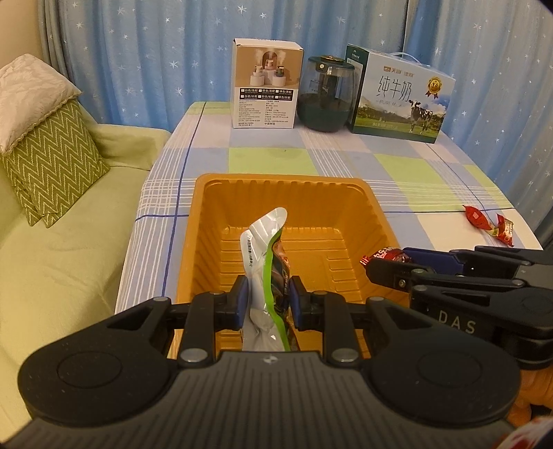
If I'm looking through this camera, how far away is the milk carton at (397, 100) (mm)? I'd estimate 508 mm.
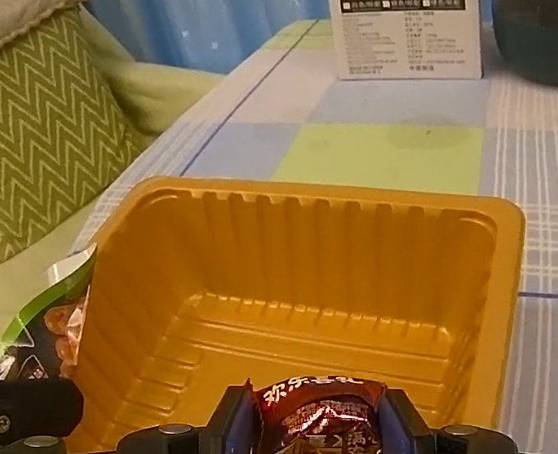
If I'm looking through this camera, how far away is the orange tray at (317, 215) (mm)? I'd estimate 309 mm.
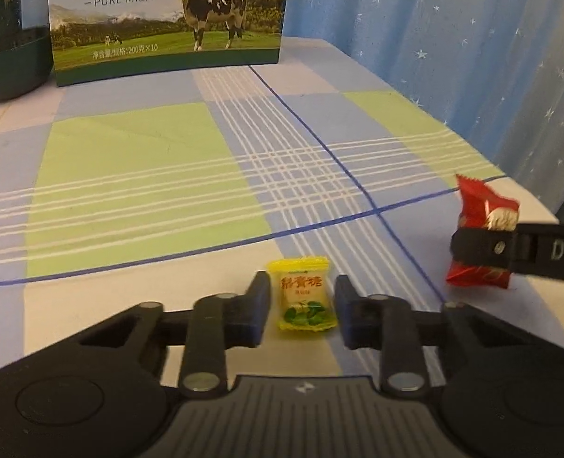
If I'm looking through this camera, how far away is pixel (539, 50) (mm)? I'd estimate 595 mm.
